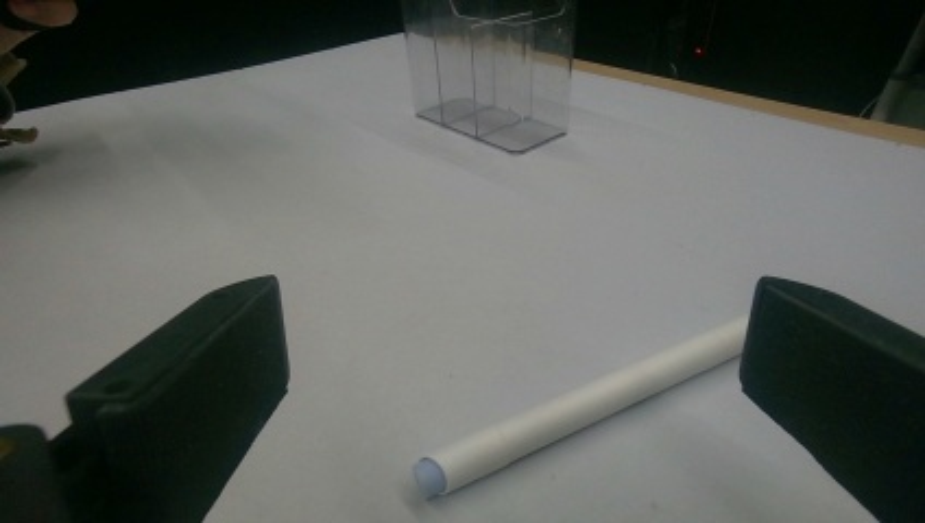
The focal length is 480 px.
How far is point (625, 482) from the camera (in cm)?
14.3
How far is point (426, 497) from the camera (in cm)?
14.2
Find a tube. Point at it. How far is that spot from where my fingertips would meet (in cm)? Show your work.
Where the fingertips would meet: at (499, 288), depth ~ 11.2 cm
Tube: at (590, 406), depth ~ 15.5 cm
Forward = object depth - fingertip depth = 15.5 - 11.2 = 4.3 cm
Right of the fingertips ~ 3.3 cm
Down from the fingertips ~ 4.1 cm
Total distance = sqrt(forward**2 + right**2 + down**2) = sqrt(4.3**2 + 3.3**2 + 4.1**2) = 6.8 cm
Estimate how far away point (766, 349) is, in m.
0.080
